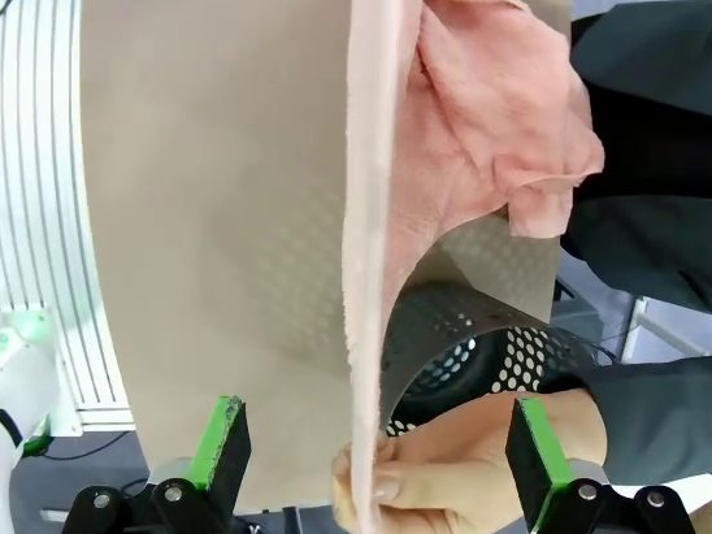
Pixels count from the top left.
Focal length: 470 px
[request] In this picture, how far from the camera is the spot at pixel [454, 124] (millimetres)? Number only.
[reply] 506
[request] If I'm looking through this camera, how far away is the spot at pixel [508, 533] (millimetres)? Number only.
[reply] 2051
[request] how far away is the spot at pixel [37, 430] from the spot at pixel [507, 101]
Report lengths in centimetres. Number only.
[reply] 85.5
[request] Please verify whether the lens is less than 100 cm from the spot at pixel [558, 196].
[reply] Yep
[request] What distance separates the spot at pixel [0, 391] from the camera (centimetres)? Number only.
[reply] 51.0
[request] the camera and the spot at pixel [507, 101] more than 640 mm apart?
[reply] Nope
